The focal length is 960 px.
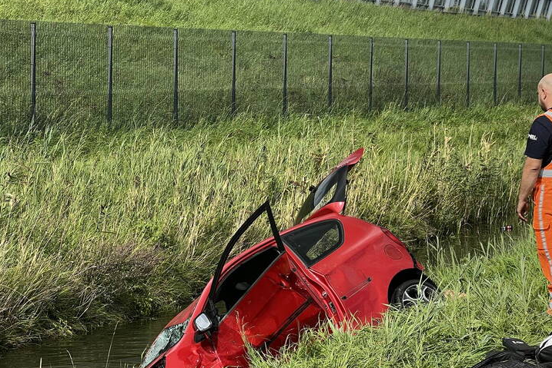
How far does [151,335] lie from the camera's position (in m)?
8.47

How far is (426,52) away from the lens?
30930 millimetres

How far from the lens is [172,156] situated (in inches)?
483

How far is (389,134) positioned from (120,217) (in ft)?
33.7

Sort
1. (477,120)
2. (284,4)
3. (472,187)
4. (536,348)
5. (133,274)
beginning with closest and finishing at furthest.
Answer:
1. (536,348)
2. (133,274)
3. (472,187)
4. (477,120)
5. (284,4)

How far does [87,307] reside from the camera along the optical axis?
28.1ft

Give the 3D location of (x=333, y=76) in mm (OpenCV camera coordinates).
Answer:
(1628, -3039, 27173)

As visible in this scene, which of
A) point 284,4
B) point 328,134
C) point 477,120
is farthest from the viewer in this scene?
point 284,4

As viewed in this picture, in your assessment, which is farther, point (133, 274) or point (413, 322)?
point (133, 274)

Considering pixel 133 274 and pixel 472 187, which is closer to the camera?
pixel 133 274

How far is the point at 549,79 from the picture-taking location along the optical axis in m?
6.91

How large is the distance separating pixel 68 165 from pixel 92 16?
63.9 feet

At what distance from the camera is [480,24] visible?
45.2 m

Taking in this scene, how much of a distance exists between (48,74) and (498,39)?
91.6ft

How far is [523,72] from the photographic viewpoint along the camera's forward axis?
1355 inches

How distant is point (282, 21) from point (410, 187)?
23241mm

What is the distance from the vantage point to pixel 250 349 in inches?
226

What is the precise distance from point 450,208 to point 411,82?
1710cm

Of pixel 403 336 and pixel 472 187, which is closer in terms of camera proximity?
pixel 403 336

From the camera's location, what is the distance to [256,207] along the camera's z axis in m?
11.0

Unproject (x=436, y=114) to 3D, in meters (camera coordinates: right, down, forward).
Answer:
(4.05, -1.77, 24.34)

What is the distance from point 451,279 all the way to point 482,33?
37.4 m

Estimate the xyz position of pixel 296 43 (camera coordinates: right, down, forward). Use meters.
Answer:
(0.56, -3.77, 25.78)
